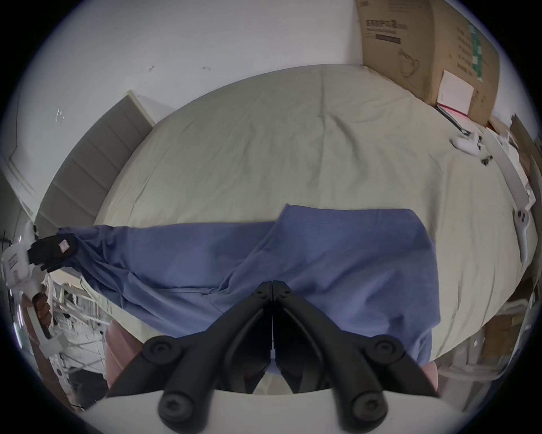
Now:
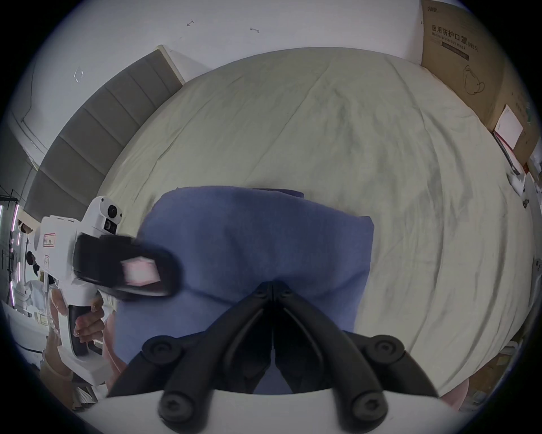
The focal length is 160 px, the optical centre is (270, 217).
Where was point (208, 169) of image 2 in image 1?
[164, 206]
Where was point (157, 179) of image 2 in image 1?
[135, 216]
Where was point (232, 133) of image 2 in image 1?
[178, 178]
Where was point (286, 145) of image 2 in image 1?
[205, 182]
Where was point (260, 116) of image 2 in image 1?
[195, 161]
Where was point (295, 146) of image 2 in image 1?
[210, 182]
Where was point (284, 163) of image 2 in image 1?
[202, 195]
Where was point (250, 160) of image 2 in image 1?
[186, 196]
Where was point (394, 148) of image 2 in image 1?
[279, 163]
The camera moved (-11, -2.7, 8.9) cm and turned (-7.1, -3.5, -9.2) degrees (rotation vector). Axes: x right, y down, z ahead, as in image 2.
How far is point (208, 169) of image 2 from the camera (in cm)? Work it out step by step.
In image 1: (164, 206)
Lens distortion: too large to triangulate
Depth ≈ 20.7 cm
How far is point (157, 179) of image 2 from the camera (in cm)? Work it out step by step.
In image 1: (135, 216)
Lens distortion: too large to triangulate
Depth ≈ 24.1 cm
